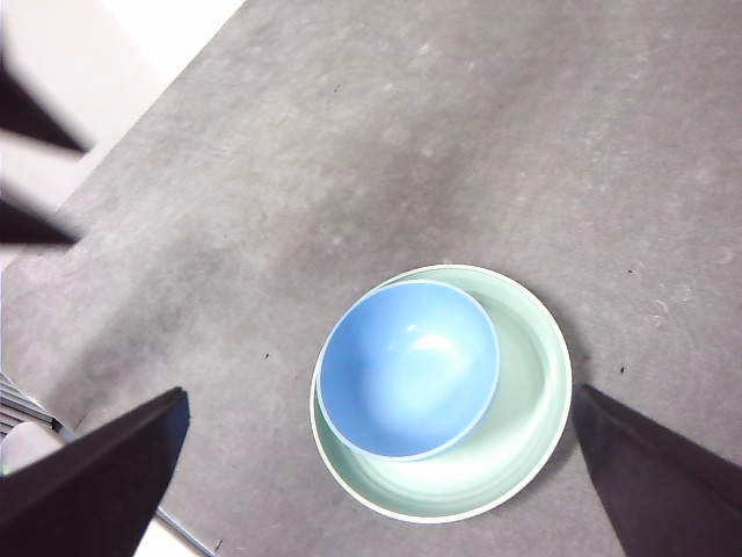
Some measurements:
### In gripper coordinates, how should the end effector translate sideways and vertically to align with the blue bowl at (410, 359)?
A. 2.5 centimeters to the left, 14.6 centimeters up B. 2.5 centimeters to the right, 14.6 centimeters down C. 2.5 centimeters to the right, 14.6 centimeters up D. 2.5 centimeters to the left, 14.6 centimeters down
B.

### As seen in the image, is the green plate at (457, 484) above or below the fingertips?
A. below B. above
A.

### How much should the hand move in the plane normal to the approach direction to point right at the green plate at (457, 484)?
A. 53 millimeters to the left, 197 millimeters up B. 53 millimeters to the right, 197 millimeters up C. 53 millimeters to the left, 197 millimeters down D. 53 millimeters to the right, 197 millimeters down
D.

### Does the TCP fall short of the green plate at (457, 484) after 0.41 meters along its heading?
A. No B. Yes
A.

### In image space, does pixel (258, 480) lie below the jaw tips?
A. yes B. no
A.

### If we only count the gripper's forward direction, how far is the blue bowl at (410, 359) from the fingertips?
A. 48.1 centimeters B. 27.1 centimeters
B.

